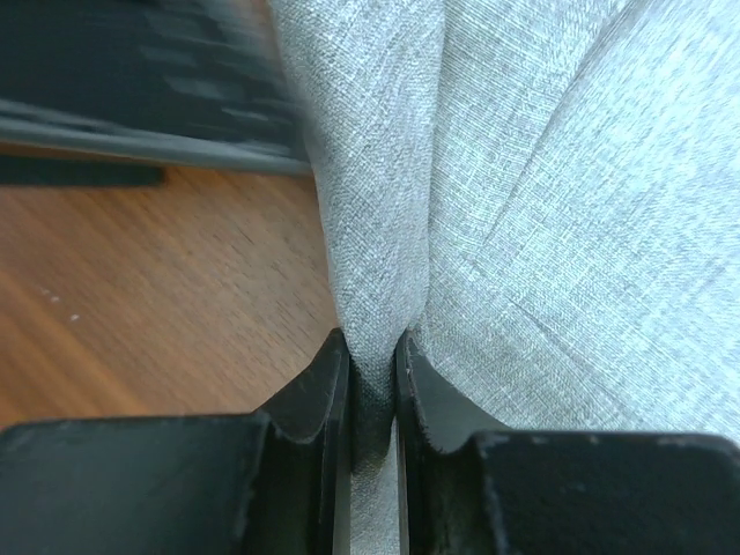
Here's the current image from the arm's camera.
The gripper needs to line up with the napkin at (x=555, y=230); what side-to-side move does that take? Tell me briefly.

2.4 inches right or so.

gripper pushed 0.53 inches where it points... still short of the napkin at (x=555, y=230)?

Yes.

